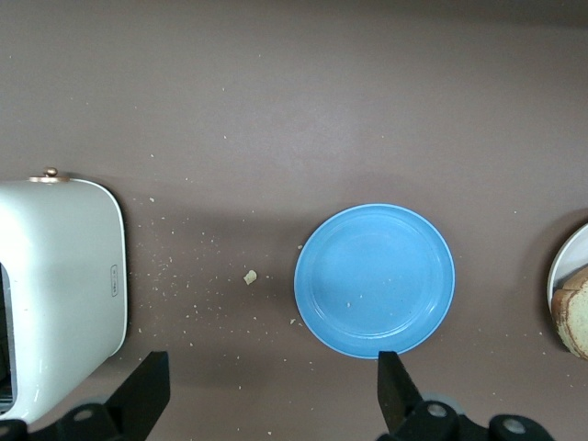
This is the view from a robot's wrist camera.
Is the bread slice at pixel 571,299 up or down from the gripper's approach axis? down
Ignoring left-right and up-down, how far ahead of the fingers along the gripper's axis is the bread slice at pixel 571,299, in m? 0.257
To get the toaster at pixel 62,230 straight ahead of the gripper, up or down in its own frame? up
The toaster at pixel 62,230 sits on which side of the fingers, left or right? left
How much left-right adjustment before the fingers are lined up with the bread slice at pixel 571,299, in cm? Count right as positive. 33.9
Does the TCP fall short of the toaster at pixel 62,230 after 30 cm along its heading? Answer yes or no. No.
